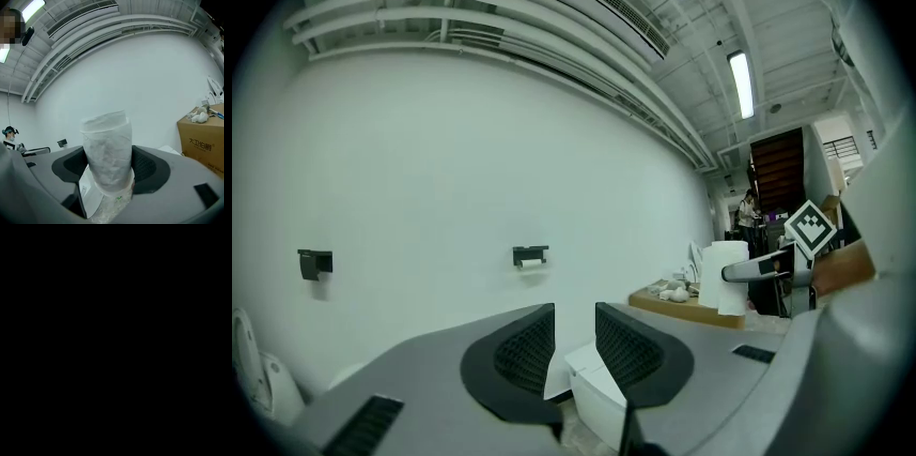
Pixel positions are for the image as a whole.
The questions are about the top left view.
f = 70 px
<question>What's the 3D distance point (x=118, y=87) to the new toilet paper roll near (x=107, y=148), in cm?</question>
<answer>98.2 cm</answer>
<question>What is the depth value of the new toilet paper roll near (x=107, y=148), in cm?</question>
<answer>7.5 cm</answer>
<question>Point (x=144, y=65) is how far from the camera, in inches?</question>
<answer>35.5 in</answer>
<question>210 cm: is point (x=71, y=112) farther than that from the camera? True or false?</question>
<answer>False</answer>
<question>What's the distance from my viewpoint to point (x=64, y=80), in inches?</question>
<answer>45.7 in</answer>
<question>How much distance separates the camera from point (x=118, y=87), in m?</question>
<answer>0.961 m</answer>
